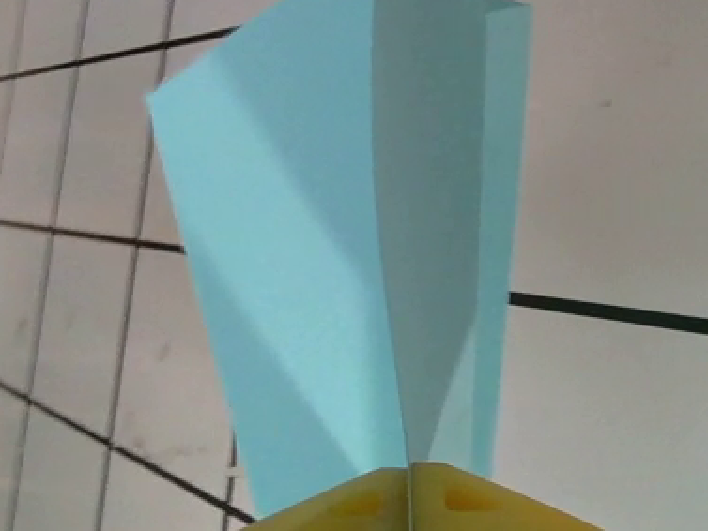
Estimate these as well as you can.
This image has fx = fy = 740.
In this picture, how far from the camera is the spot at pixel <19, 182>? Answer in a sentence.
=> The estimated depth of the spot at pixel <19, 182> from the camera is 48.6 centimetres.
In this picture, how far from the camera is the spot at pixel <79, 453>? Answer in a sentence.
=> The estimated depth of the spot at pixel <79, 453> from the camera is 39.5 centimetres.
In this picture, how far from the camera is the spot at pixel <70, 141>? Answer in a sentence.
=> The estimated depth of the spot at pixel <70, 141> from the camera is 43.8 centimetres.
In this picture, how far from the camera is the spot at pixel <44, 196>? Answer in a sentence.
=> The estimated depth of the spot at pixel <44, 196> from the camera is 45.8 centimetres.
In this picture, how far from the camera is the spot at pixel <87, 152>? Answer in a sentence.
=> The estimated depth of the spot at pixel <87, 152> from the camera is 42.1 centimetres.
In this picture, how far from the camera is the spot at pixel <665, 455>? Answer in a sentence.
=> The estimated depth of the spot at pixel <665, 455> from the camera is 18.1 centimetres.
